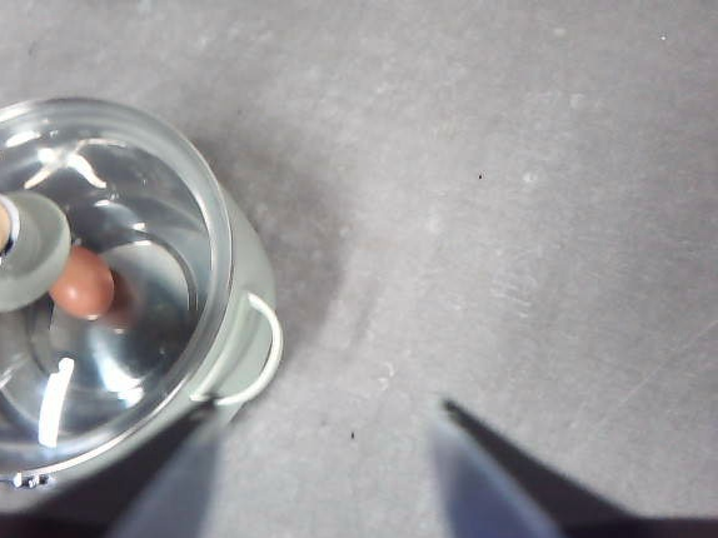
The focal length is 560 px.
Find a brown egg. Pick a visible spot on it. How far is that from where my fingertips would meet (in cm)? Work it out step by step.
Where the fingertips would meet: pixel (327, 407), depth ~ 13.4 cm
Brown egg: pixel (83, 285), depth ~ 38.5 cm
Forward = object depth - fingertip depth = 38.5 - 13.4 = 25.1 cm
Right of the fingertips ~ -16.6 cm
Down from the fingertips ~ -3.5 cm
Straight-line distance = sqrt(forward**2 + right**2 + down**2) = sqrt(25.1**2 + (-16.6)**2 + (-3.5)**2) = 30.3 cm
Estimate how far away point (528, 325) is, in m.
0.433
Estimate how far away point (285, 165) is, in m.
0.495
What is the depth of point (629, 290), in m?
0.431
